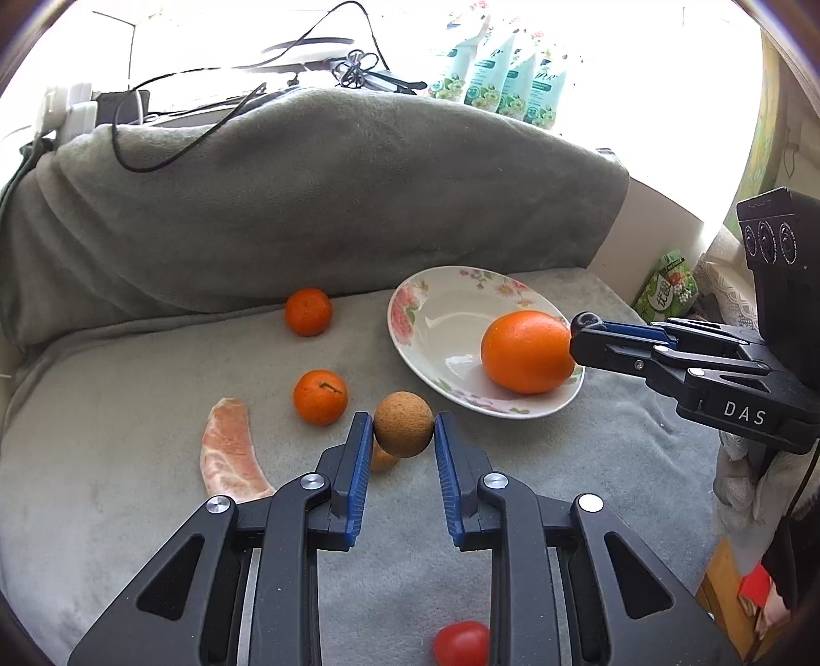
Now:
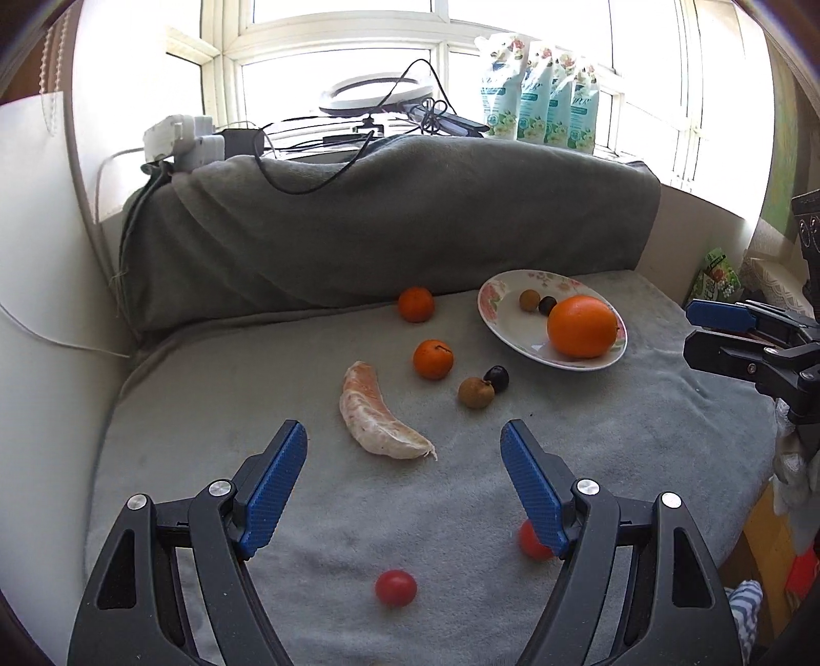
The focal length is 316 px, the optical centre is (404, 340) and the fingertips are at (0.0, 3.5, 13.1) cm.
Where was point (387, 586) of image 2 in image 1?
out of view
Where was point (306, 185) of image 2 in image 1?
[158, 157]
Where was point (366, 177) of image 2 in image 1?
[240, 141]
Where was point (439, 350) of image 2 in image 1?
[325, 389]
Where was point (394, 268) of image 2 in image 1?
[283, 263]
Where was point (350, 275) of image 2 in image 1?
[226, 273]
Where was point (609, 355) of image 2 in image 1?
[562, 390]
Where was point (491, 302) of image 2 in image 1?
[407, 310]
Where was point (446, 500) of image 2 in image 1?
[335, 601]
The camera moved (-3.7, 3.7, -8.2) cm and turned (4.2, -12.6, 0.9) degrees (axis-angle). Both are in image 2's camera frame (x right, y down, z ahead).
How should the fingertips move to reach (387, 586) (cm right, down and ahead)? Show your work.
Match in image 1: out of view, so can't triangulate
Depth by eye ≈ 13.9 cm
Right of the camera ≈ -0.9 cm
Down from the camera ≈ 13.9 cm
From the fingertips = (right, down, depth) − fingertips = (-0.9, 13.9, 13.9) − (0.0, 3.5, 13.1) = (-0.9, 10.4, 0.8) cm
If I closed now, would that point be between the fingertips? no
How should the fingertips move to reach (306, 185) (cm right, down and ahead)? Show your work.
Match in image 1: (158, 157)
Lens distortion: too large to triangulate
Depth by eye ≈ 25.0 cm
Right of the camera ≈ -8.8 cm
Down from the camera ≈ -14.0 cm
From the fingertips = (right, down, depth) − fingertips = (-8.8, -14.0, 25.0) − (0.0, 3.5, 13.1) = (-8.8, -17.5, 11.9) cm
If I closed now, would that point be between the fingertips? no
